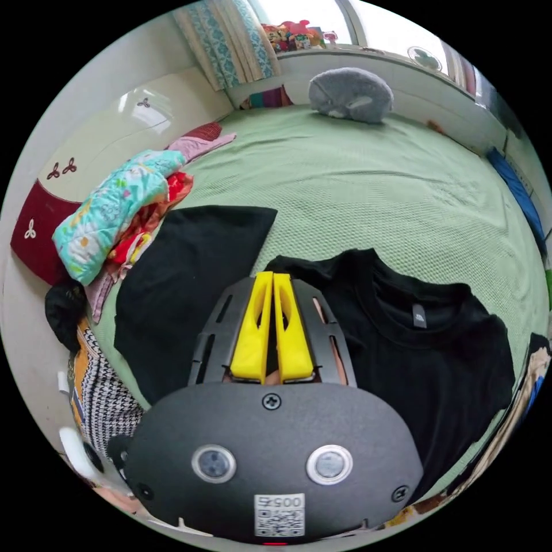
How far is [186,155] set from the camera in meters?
0.561

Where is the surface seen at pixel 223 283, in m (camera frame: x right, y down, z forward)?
(-0.079, 0.006, 0.231)

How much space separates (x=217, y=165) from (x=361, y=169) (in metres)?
0.475

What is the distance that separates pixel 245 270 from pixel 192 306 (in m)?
0.100

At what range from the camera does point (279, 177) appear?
0.338 meters

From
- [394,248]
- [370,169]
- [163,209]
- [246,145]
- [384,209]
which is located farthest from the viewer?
[246,145]

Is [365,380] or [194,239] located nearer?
[365,380]

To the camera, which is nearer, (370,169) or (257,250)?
(257,250)

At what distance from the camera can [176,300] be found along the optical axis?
23.3 cm

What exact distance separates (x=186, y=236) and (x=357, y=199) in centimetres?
34.5

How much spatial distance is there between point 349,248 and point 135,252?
21.10 inches

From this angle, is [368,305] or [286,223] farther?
[286,223]

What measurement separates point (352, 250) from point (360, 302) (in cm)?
6.9

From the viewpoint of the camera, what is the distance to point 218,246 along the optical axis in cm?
25.6

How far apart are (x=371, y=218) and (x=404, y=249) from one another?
0.262 ft

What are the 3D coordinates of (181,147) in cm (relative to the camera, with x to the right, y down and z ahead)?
(-46.5, -63.8, 53.8)

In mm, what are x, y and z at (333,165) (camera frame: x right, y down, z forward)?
(139, -279, 323)

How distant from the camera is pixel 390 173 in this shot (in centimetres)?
28.2

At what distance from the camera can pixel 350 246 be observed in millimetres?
229

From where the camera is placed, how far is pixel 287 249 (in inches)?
9.90

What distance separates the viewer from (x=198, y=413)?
0.130 feet

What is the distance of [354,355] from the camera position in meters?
0.172

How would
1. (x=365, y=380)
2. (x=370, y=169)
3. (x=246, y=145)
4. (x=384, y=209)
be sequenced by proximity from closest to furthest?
(x=365, y=380) < (x=384, y=209) < (x=370, y=169) < (x=246, y=145)
